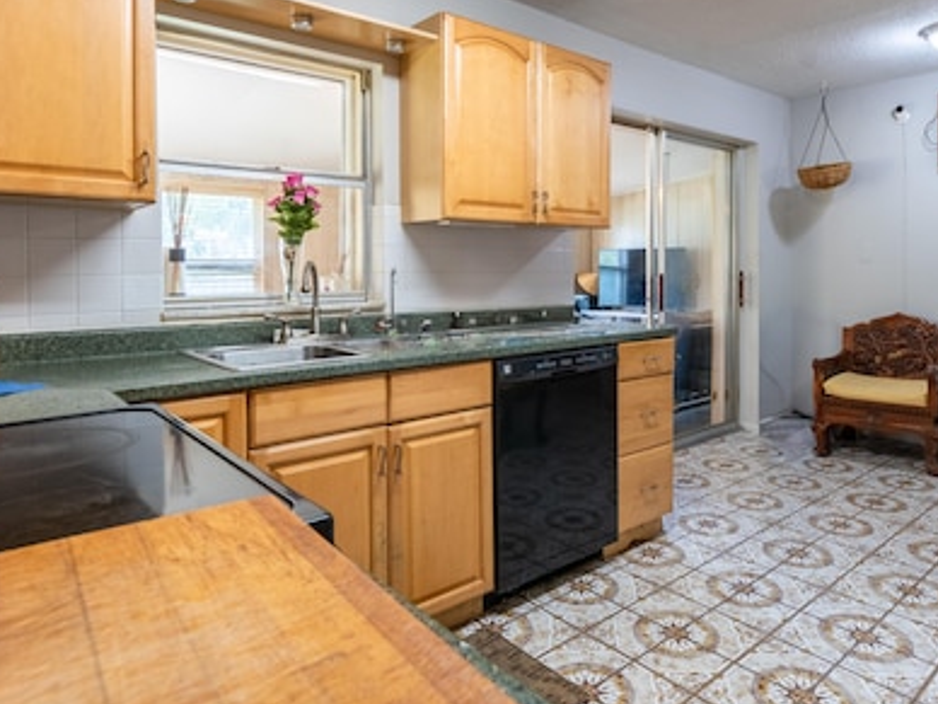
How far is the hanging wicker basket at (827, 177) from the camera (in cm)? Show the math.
Endpoints: (797, 179), (852, 172)
Actual span: about 36.5 cm
Span in the image = sqrt((852 - 797)^2 + (179 - 172)^2) = 55 px
Focal length: about 660 px
Distance = focal length * actual span / span in the image = 660 * 36.5 / 55 = 438.0 cm
